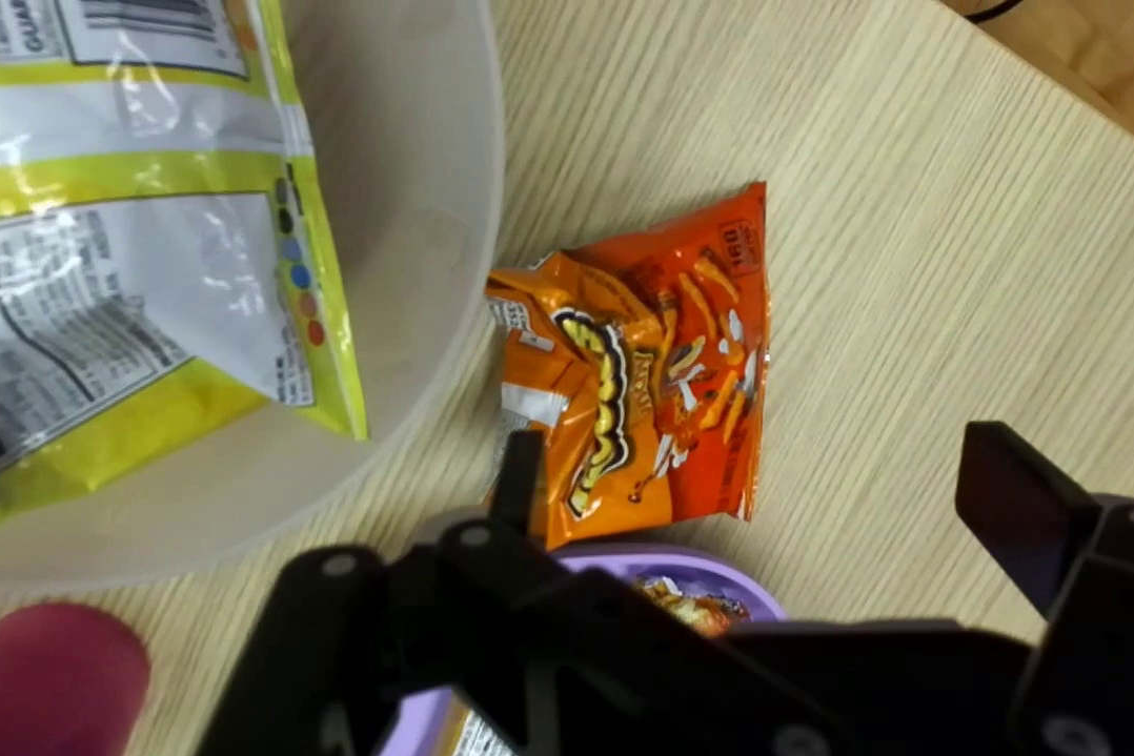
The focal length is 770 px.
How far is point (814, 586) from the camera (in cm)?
31.1
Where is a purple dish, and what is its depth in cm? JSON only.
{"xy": [632, 560], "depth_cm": 25.8}
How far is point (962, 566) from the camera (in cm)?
32.0
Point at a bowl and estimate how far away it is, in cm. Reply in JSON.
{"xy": [362, 43], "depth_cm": 22.4}
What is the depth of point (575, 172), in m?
0.249
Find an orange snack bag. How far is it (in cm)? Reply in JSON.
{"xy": [632, 317], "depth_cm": 20.4}
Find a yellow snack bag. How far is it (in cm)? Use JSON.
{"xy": [137, 298], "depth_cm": 14.6}
